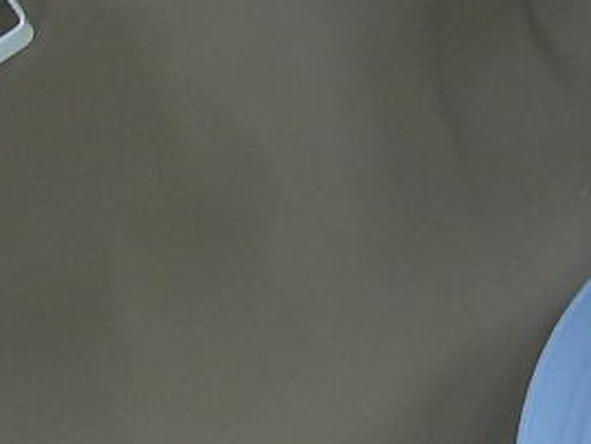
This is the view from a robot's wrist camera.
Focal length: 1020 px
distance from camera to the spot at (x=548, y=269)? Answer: 15.6 in.
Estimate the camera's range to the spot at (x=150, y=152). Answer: 15.9 in.
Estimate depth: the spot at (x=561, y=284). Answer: 15.5 in.
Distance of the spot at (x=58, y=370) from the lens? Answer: 15.2 in.
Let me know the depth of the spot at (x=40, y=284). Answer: 15.5 in.
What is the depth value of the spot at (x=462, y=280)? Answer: 15.5 in.
